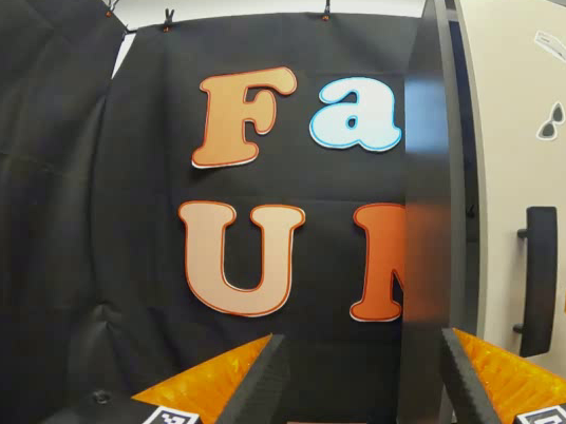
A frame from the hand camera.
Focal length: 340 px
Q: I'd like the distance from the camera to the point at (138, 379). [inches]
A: 30.7 inches
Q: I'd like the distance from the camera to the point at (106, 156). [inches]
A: 33.5 inches
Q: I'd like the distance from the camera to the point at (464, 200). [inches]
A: 11.5 inches
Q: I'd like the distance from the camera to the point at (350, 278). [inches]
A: 27.2 inches
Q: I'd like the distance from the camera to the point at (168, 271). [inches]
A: 32.0 inches
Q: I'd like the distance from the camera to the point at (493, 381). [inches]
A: 3.5 inches
